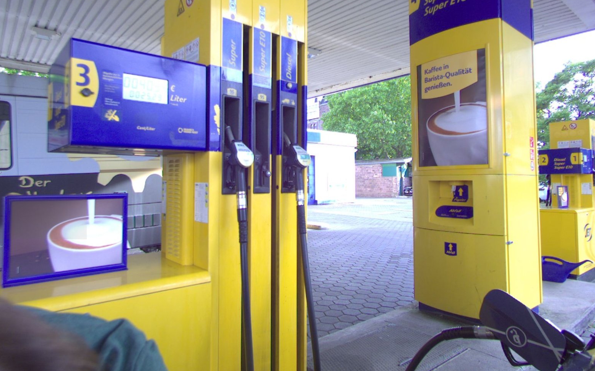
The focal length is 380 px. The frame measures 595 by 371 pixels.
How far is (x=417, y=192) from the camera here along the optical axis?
12.8 feet

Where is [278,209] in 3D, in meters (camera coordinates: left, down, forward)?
(0.52, 0.65, 10.65)

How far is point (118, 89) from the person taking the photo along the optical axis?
3.73 ft

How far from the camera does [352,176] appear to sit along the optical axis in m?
25.8

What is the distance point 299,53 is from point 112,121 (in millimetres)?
1066

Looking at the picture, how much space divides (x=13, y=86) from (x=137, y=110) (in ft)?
14.1

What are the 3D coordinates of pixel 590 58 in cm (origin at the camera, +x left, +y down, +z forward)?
(-1716, -717, 2267)

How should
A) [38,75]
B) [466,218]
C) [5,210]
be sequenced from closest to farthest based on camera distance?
1. [5,210]
2. [38,75]
3. [466,218]

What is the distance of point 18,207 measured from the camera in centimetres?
429

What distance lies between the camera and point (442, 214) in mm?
17913

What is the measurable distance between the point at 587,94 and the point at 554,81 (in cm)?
182

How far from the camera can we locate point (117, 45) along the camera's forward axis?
1.17 metres

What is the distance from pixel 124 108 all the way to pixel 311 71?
0.89 meters

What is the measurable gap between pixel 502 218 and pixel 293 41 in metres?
17.4

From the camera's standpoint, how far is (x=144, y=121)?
122cm

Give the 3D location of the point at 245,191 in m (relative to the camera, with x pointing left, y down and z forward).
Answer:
(2.77, 0.31, 20.00)

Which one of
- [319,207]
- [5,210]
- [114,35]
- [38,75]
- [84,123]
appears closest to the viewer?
[114,35]

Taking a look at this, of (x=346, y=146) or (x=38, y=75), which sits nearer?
(x=38, y=75)

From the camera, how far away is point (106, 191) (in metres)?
4.88

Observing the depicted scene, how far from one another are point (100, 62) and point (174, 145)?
1.28 ft

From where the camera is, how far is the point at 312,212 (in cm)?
1784

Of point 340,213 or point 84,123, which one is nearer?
point 84,123

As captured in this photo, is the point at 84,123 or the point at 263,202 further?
the point at 263,202
